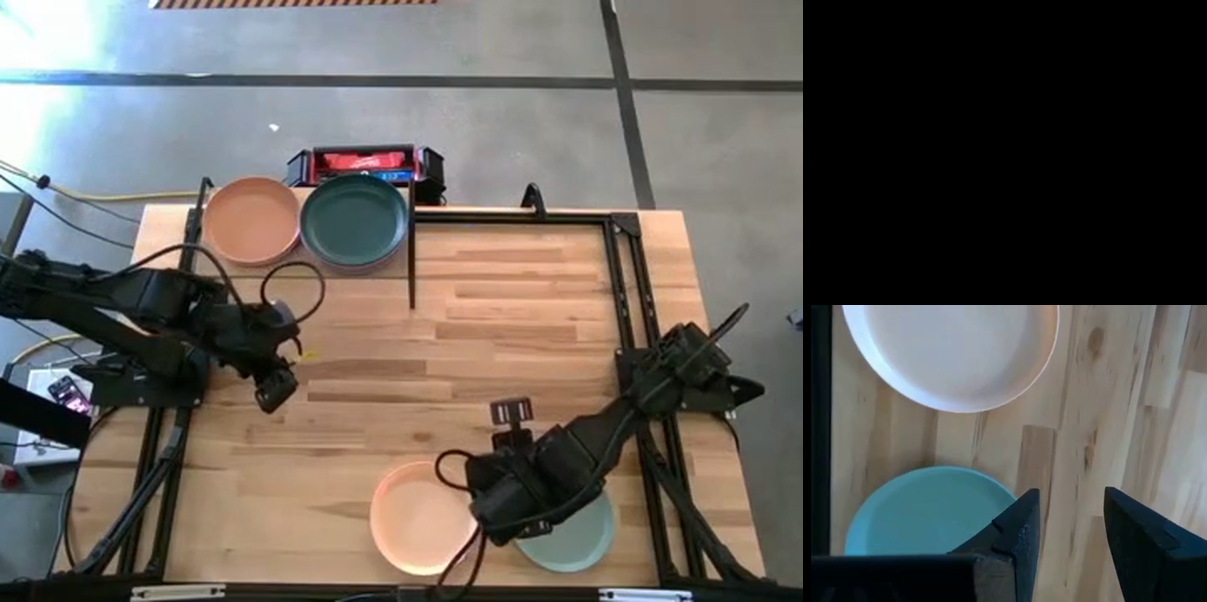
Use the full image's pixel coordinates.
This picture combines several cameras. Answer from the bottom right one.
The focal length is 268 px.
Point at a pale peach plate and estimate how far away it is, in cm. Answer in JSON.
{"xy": [949, 354], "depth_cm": 26.1}
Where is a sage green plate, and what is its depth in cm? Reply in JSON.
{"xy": [921, 515], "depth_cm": 28.5}
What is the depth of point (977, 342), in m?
0.27
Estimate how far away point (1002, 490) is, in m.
0.29
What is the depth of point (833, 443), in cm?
25.5
